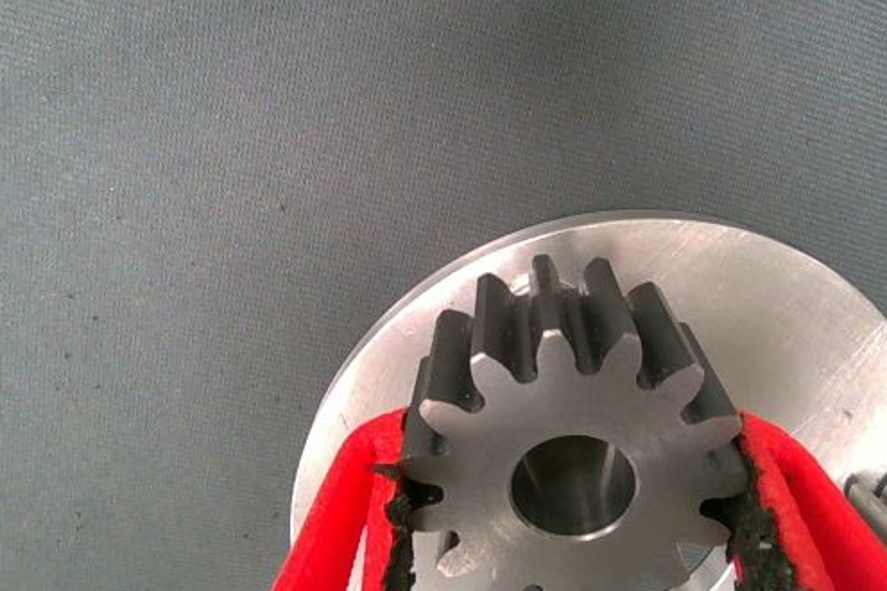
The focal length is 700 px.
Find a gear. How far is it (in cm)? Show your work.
Location: (576, 425)
Edge pixels: (416, 490), (717, 382)
Apparent size = sqrt((717 - 416)^2 + (490 - 382)^2) = 320 px
Physical size: about 3.9 cm
Distance = focal length * physical size / apparent size = 700 * 3.9 / 320 = 8.5 cm
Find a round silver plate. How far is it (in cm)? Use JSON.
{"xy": [801, 350], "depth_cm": 13.9}
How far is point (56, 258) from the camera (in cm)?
12.9
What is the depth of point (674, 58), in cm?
12.8
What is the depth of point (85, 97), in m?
0.121
